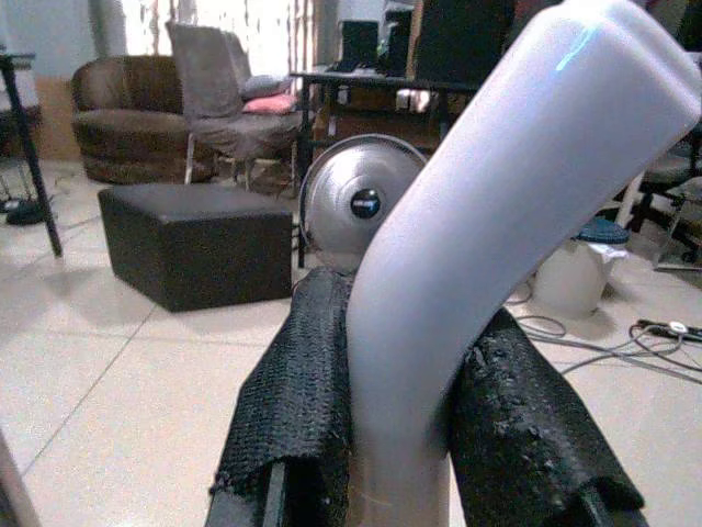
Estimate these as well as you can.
What distance is there between the bent white grip at <494, 240> and the spot at <117, 361>? [mm]
Approx. 1139 mm
Please tell me the depth of the spot at <377, 322> as seen from the camera. [mm]
Approx. 68 mm
Need to know if the spot at <80, 407> is further from the camera than the bent white grip at <494, 240>.
Yes
Find the difference in distance from the camera, the spot at <117, 361> versus the spot at <517, 80>. [mm]
Approx. 961 mm
Tell me how far it is between the spot at <377, 322> and the spot at <668, 53>. [mm]
Approx. 55 mm
How much distance separates the camera from the spot at <483, 328>? [mm]
Approx. 67 mm
How far away from the viewer does the spot at <490, 125> sit? [mm]
Approx. 63 mm
